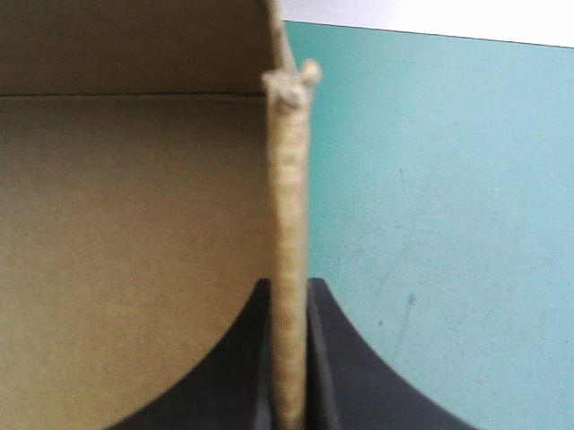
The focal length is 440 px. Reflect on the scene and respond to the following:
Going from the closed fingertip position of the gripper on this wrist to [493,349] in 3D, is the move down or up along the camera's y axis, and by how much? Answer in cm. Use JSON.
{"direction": "down", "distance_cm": 10.7}

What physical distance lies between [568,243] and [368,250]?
19.1cm

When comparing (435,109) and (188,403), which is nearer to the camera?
(188,403)

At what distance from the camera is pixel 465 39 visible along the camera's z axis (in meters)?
0.582

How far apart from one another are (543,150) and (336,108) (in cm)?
23.6

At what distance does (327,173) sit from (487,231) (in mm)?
180

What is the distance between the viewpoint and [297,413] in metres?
0.082

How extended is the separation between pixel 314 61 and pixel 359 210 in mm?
236

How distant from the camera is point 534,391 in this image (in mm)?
379

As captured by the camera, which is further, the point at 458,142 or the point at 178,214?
the point at 458,142

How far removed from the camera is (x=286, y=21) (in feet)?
2.160

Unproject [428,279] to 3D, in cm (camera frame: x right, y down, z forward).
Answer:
(14.0, 8.5, 43.9)

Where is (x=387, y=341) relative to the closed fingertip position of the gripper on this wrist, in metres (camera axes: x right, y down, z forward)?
(0.094, 0.107, 0.296)

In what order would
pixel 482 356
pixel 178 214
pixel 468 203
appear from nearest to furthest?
pixel 178 214, pixel 482 356, pixel 468 203

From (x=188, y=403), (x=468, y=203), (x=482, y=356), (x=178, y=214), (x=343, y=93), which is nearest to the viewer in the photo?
(x=188, y=403)

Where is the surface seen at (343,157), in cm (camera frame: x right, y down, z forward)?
(6.9, -4.4, 52.4)

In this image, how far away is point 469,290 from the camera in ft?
1.404

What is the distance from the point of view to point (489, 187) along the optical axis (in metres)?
0.476

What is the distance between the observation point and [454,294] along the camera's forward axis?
0.429 meters

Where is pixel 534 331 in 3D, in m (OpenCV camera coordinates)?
(0.223, 0.123, 0.402)

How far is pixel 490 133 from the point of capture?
19.99 inches

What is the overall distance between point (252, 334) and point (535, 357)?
1.294 ft

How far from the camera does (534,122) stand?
1.657ft

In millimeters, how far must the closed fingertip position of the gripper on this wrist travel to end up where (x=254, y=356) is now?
42

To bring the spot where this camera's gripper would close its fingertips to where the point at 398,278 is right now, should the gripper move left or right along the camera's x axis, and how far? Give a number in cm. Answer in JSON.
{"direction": "right", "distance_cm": 11.2}

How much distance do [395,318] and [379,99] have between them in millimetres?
271
